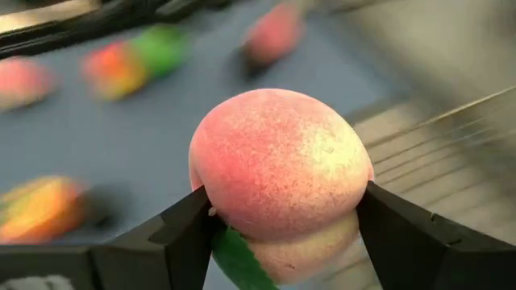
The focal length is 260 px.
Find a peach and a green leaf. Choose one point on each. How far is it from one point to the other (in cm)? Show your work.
Peach: at (280, 162), depth ≈ 8.3 cm
Green leaf: at (234, 256), depth ≈ 9.0 cm
Gap in the image plane ≈ 3.7 cm
Depth gap = 9.0 − 8.3 = 0.7 cm
Straight-line distance = √(gap in the image plane² + depth gap²) = √(3.7² + 0.7²) = 3.8 cm
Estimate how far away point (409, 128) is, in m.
0.416
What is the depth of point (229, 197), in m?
0.083
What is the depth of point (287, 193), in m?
0.080
